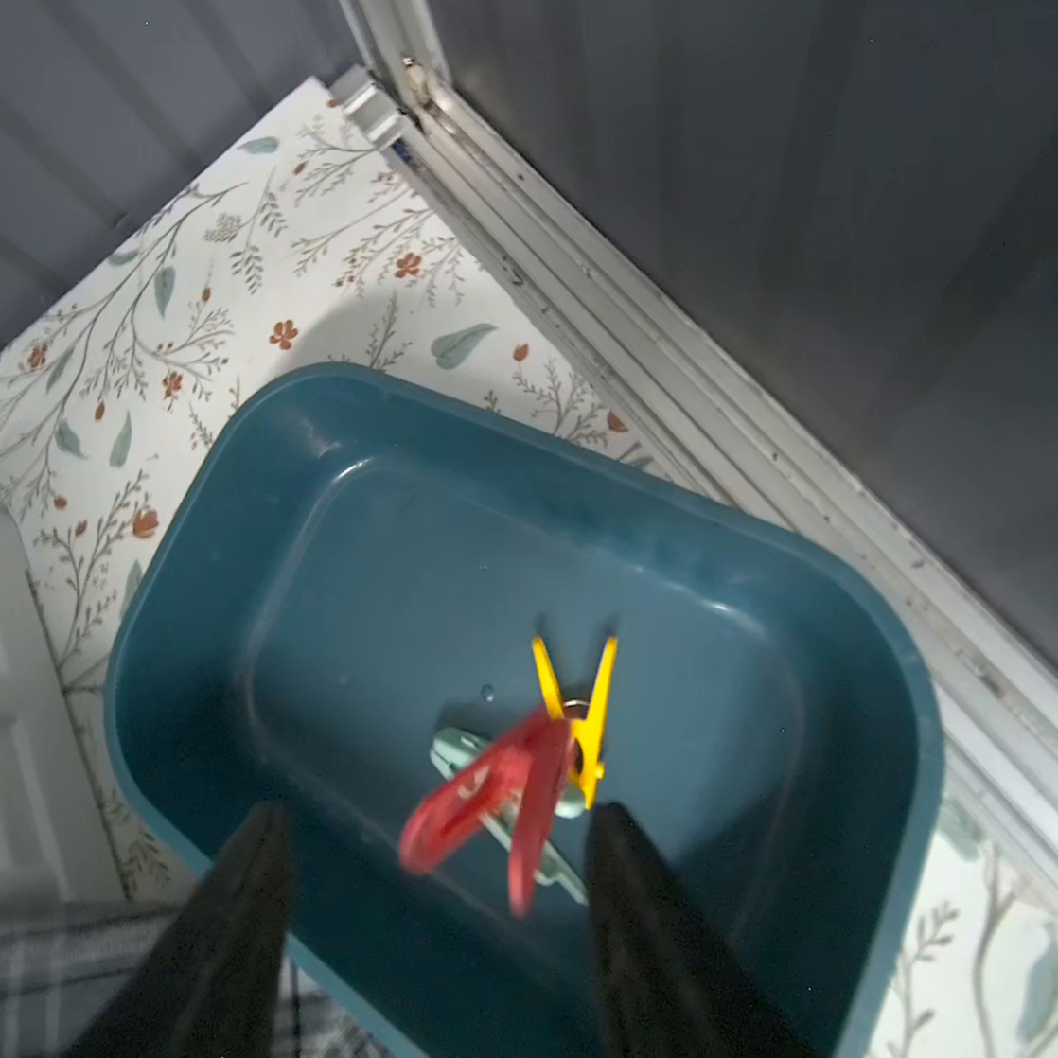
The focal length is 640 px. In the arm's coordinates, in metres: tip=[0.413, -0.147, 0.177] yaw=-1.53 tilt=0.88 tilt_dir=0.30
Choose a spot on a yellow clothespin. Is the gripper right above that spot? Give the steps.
Yellow clothespin: at (584, 728)
Where the gripper would land: (564, 793)
Offset right in the picture ≈ 0.007 m
Offset up in the picture ≈ 0.020 m
Picture right, in the arm's axes = (cos(yaw), sin(yaw)) = (cos(-1.53), sin(-1.53)) = (0.041, -0.999)
Picture up, in the arm's axes = (-sin(yaw), cos(yaw)) = (0.999, 0.041)
Move = offset right * picture right + offset up * picture up = 0.007 * (0.041, -0.999) + 0.020 * (0.999, 0.041) = (0.020, -0.006) m
Goal = tip + move = (0.413, -0.147) + (0.020, -0.006) = (0.433, -0.153) m
Distance to move = sqrt(0.020^2 + (-0.006)^2) = 0.021 m
Lined up (within 0.02 m)? 0.021 >= 0.02, so no
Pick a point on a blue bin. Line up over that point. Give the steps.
Blue bin: at (195, 514)
Where the gripper would land: (564, 793)
Offset right in the picture ≈ -0.131 m
Offset up in the picture ≈ 0.090 m
Picture right, in the arm's axes = (cos(yaw), sin(yaw)) = (cos(-1.53), sin(-1.53)) = (0.041, -0.999)
Picture up, in the arm's axes = (-sin(yaw), cos(yaw)) = (0.999, 0.041)
Move = offset right * picture right + offset up * picture up = -0.131 * (0.041, -0.999) + 0.090 * (0.999, 0.041) = (0.085, 0.135) m
Goal = tip + move = (0.413, -0.147) + (0.085, 0.135) = (0.498, -0.012) m
Distance to move = sqrt(0.085^2 + 0.135^2) = 0.160 m
Lined up before moving (within 0.02 m)? 0.160 >= 0.02, so no
